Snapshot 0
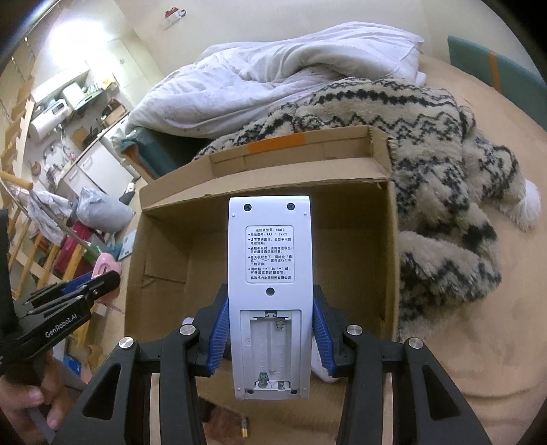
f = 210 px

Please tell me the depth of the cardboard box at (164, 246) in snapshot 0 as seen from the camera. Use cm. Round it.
I'd say 27 cm.
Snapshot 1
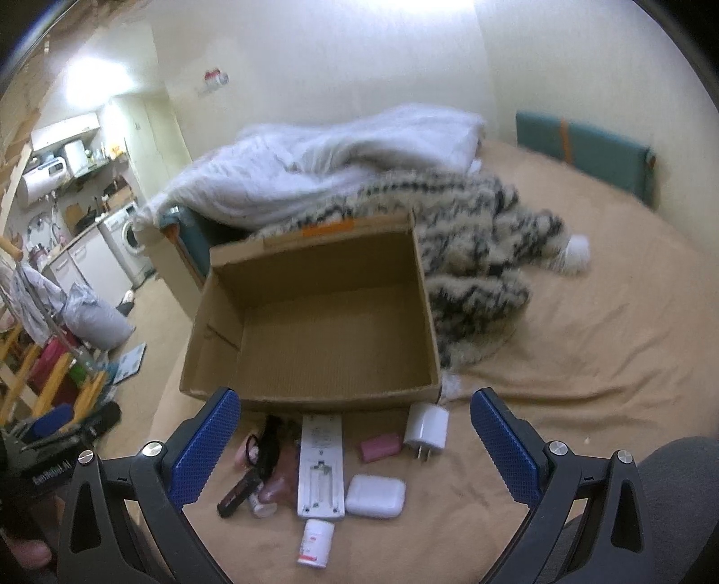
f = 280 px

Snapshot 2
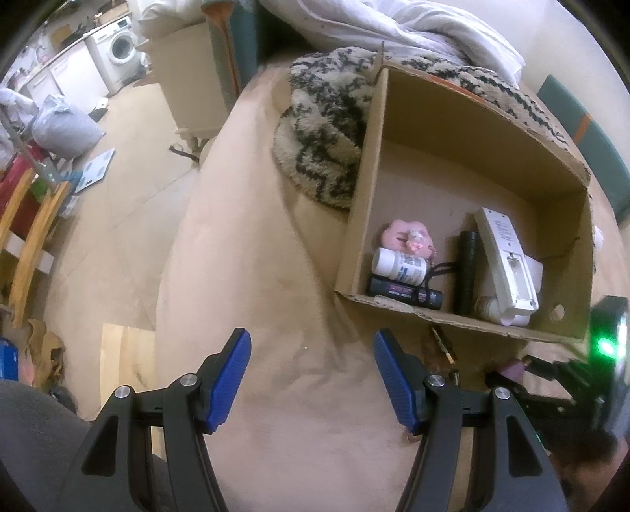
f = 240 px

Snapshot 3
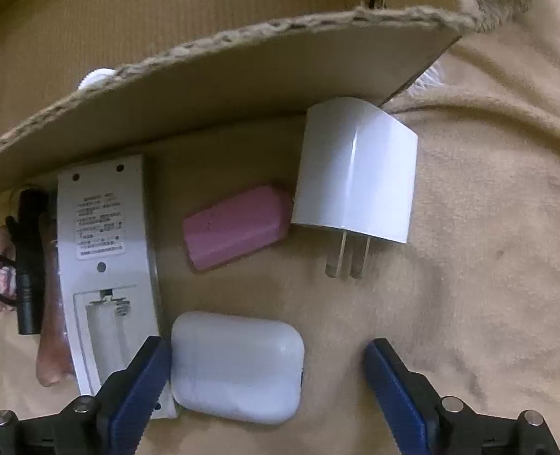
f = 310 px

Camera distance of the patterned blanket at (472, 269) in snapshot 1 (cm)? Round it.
The camera is 35 cm from the patterned blanket at (472, 269) in snapshot 1.
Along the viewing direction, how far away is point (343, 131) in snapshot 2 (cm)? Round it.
About 22 cm from the camera.
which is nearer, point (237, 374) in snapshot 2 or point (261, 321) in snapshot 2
Point (237, 374) in snapshot 2 is the nearer one.
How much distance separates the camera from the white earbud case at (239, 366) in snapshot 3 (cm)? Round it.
I'd estimate 10 cm.
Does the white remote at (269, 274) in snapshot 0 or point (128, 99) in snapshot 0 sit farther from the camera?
Point (128, 99) in snapshot 0 is the farther one.
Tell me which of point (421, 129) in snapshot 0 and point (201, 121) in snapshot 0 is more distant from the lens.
Farther: point (201, 121) in snapshot 0
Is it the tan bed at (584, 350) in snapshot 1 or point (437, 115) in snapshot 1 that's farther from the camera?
Point (437, 115) in snapshot 1, it's more distant.
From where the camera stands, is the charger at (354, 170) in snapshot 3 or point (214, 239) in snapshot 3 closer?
The charger at (354, 170) in snapshot 3 is closer to the camera.
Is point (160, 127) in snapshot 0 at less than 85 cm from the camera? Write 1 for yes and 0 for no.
1
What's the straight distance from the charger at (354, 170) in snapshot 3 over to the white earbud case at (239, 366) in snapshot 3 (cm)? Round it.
Best guess: 8 cm.
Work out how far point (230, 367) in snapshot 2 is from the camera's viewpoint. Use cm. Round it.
Maybe 9 cm.
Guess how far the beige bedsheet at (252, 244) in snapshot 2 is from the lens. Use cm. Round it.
Its depth is about 24 cm.
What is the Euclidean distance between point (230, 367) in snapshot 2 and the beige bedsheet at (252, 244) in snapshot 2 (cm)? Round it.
About 16 cm apart.
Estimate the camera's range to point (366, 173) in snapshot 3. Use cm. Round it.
Depth: 9 cm.
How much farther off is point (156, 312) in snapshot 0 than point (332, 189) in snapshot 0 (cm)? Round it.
My estimate is 10 cm.
